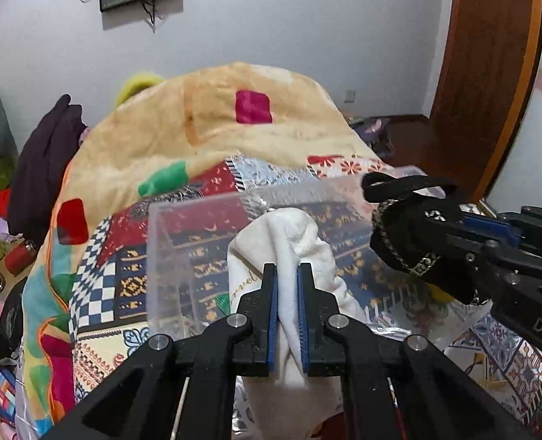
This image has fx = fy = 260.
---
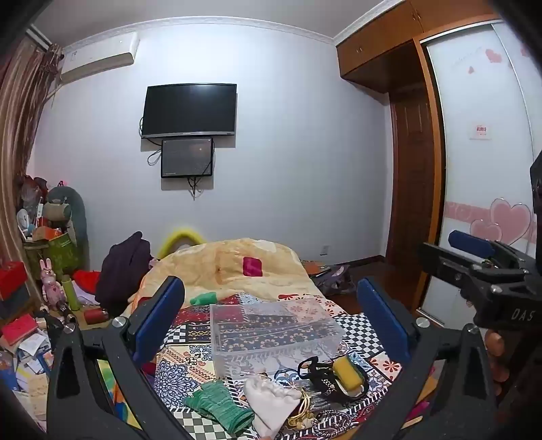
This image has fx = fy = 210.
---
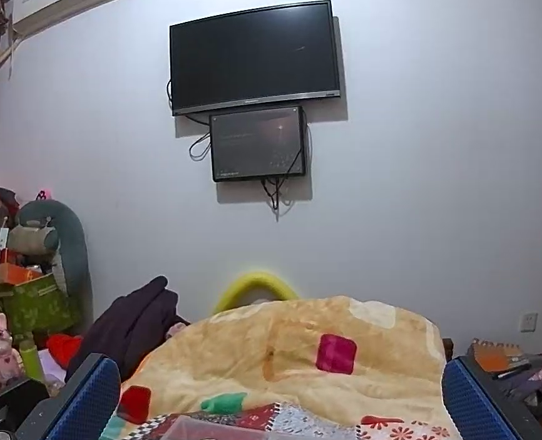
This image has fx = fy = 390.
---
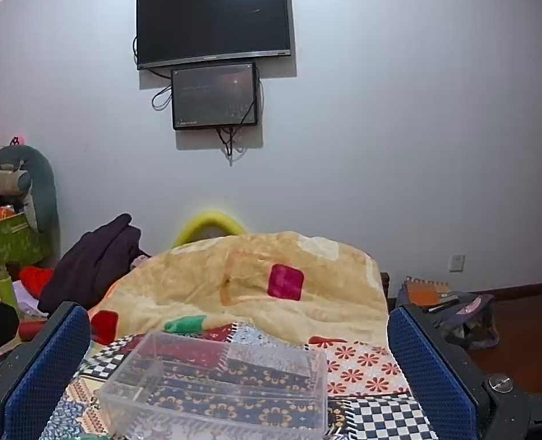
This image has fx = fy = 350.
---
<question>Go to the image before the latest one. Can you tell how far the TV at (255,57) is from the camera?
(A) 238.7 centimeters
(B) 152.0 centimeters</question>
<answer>B</answer>
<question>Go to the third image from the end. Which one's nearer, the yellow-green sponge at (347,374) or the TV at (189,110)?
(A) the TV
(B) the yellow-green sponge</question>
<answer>B</answer>
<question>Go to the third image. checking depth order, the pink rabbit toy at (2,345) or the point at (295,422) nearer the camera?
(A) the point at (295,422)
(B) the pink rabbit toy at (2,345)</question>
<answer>A</answer>
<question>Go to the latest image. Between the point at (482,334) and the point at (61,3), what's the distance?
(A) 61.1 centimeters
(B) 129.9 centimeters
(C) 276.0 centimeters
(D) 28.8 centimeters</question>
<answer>C</answer>
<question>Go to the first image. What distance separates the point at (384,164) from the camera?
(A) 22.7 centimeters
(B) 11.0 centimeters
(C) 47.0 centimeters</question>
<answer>C</answer>
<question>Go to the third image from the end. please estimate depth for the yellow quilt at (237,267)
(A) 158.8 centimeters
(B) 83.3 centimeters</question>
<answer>B</answer>
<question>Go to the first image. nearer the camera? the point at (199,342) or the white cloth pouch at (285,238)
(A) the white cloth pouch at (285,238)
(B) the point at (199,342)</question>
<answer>B</answer>
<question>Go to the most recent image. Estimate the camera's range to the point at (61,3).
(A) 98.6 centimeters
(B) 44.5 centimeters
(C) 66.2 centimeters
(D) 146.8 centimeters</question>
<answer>D</answer>
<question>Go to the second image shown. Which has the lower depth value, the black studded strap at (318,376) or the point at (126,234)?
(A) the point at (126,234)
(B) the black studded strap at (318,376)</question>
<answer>B</answer>
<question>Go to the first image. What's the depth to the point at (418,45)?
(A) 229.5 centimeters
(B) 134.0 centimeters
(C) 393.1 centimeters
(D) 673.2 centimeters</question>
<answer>B</answer>
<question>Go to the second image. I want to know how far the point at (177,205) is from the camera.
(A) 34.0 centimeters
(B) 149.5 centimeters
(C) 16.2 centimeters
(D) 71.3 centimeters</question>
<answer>B</answer>
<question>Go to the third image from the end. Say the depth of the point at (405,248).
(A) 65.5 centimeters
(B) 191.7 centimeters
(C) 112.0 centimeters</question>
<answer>B</answer>
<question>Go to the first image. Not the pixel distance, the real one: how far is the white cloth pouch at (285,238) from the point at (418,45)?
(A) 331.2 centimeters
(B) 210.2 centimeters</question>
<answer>B</answer>
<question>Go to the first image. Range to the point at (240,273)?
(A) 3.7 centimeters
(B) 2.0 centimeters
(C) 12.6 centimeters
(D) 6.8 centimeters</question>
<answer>C</answer>
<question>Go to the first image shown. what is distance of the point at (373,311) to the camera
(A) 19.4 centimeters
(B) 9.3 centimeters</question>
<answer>A</answer>
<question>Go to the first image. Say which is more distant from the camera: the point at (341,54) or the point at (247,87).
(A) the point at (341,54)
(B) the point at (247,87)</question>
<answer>A</answer>
